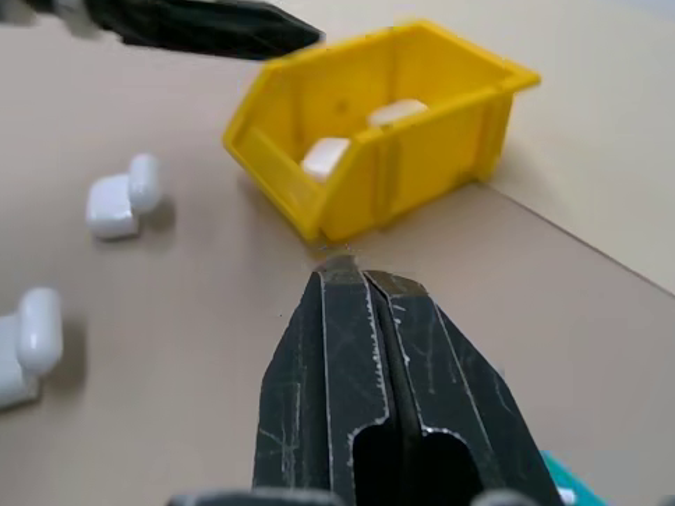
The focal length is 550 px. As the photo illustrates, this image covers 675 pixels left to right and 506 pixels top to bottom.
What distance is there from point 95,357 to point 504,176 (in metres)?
0.282

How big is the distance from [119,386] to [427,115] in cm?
21.1

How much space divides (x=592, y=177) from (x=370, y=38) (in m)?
0.181

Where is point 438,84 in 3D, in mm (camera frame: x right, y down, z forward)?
(70, -117, 384)

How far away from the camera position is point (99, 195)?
33.9cm

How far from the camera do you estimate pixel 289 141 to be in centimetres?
37.4

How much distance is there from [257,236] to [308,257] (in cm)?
3.8

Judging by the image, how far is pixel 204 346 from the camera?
278 mm

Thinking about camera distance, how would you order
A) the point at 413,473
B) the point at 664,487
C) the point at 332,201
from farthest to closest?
the point at 332,201 > the point at 664,487 > the point at 413,473

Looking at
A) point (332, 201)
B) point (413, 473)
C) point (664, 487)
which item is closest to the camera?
point (413, 473)

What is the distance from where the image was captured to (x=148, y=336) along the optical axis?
11.12 inches

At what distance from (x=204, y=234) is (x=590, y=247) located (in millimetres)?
234

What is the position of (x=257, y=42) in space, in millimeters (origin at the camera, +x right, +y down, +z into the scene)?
(-38, -101, 260)

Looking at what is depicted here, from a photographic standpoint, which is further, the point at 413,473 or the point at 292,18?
the point at 292,18

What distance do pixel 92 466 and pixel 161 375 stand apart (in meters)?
0.050

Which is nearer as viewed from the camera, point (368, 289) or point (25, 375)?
point (368, 289)

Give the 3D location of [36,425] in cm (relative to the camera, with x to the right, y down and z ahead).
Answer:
(-13.6, 7.9, 24.4)

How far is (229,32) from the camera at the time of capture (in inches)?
10.10

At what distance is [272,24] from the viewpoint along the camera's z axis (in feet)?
0.842

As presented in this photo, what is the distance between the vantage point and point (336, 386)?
6.2 centimetres

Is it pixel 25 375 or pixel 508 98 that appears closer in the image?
pixel 25 375

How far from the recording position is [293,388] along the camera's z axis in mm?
64

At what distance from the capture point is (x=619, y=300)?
0.303 m
